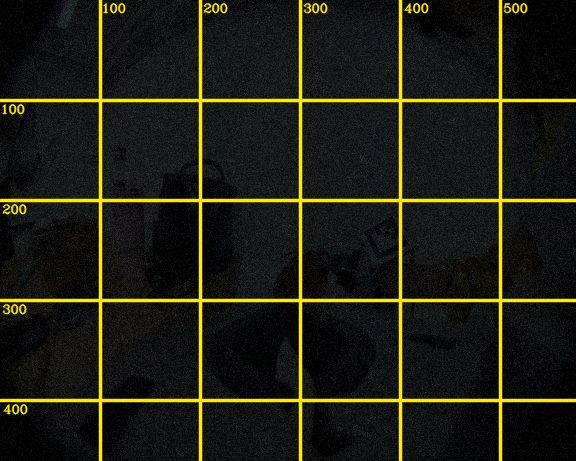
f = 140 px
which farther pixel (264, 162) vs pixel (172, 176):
pixel (264, 162)
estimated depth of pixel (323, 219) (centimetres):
51
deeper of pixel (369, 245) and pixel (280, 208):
pixel (280, 208)
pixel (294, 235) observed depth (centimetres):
54
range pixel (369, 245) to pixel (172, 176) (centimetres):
49
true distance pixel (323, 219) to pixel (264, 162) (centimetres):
32
